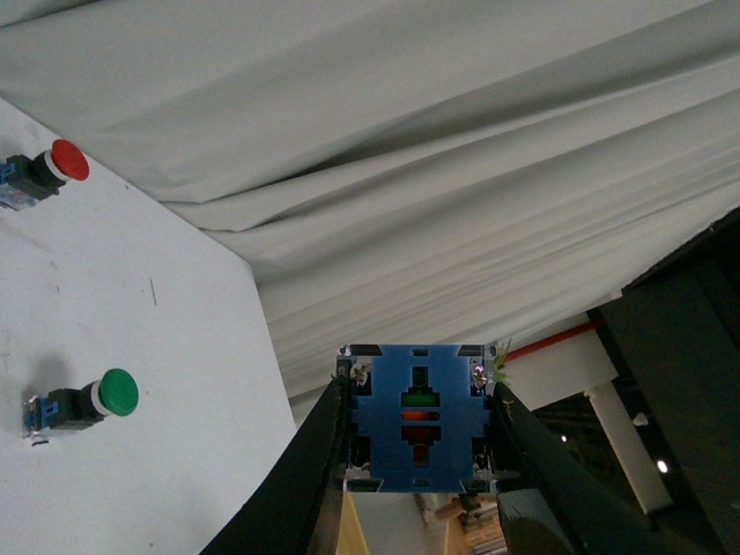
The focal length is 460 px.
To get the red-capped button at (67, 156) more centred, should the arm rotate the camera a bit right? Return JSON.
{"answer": "no"}
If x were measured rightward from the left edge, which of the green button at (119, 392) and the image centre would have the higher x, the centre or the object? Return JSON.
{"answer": "the centre"}
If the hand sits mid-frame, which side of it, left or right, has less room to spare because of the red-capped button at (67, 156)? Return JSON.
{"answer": "left"}
